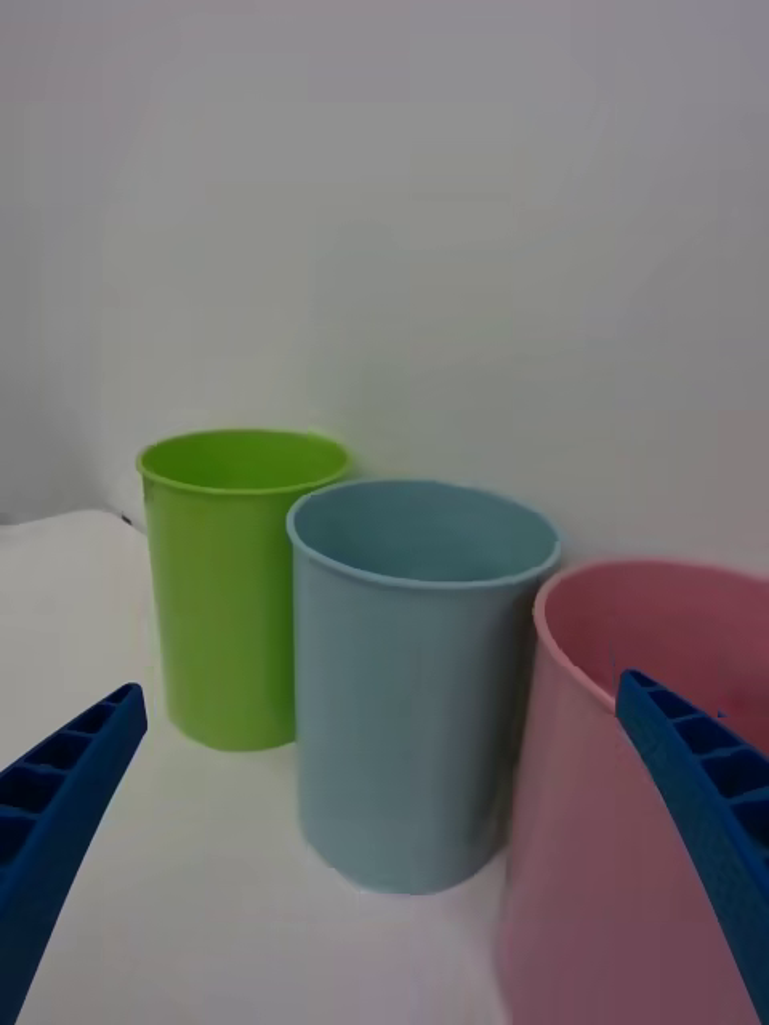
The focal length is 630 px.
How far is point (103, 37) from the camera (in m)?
0.622
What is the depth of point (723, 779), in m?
0.110
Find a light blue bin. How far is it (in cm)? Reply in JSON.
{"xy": [420, 673], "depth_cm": 32.4}
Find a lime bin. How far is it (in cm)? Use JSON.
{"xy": [239, 577], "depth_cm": 43.4}
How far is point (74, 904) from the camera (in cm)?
37.1
